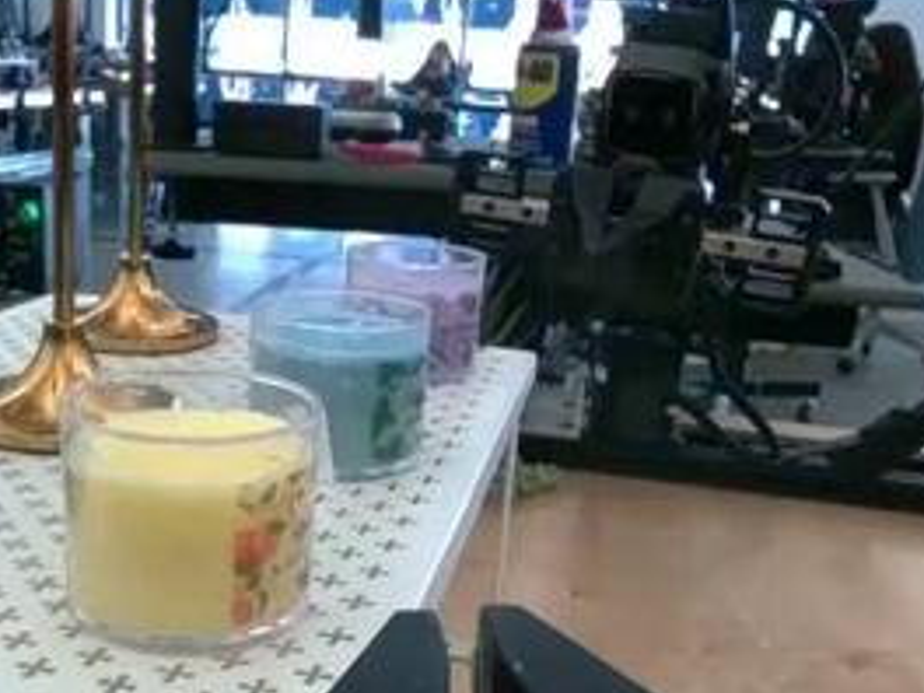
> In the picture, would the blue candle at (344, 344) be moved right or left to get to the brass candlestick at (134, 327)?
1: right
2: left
2: left
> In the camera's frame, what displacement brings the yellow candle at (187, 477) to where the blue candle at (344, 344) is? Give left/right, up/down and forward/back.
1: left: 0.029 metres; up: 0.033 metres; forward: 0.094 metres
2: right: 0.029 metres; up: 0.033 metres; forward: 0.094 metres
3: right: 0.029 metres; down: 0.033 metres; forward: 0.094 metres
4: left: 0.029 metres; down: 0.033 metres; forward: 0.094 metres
2: right: 0.029 metres; up: 0.033 metres; forward: 0.094 metres
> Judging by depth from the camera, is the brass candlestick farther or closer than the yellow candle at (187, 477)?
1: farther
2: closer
1: farther
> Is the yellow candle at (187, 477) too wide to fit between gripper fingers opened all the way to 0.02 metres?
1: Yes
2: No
1: Yes
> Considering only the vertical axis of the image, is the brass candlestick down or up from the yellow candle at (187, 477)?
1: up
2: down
1: up
